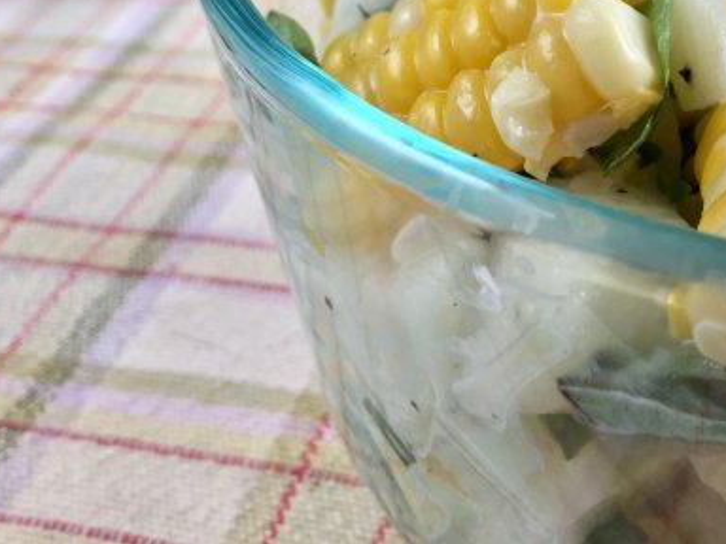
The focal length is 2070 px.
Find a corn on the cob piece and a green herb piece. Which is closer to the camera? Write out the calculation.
Corn on the cob piece: pixel (511, 50), depth ~ 24.4 cm
Green herb piece: pixel (685, 401), depth ~ 21.2 cm
Depths: 21.2 < 24.4
Closer: green herb piece
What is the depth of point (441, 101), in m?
0.246
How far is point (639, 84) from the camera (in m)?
0.233
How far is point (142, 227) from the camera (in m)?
0.372
